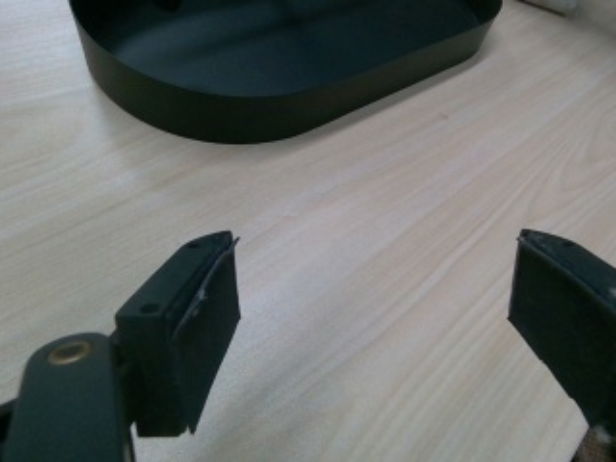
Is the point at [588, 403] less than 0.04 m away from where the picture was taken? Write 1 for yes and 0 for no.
0
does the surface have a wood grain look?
yes, it does
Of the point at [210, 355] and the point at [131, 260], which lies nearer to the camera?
point at [210, 355]
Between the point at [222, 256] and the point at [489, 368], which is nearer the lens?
point at [222, 256]
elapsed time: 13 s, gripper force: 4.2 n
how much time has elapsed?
13 s
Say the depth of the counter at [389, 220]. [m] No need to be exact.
0.20
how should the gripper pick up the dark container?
pinch its rim and keep it level
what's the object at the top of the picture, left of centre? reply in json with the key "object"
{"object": "black tray"}
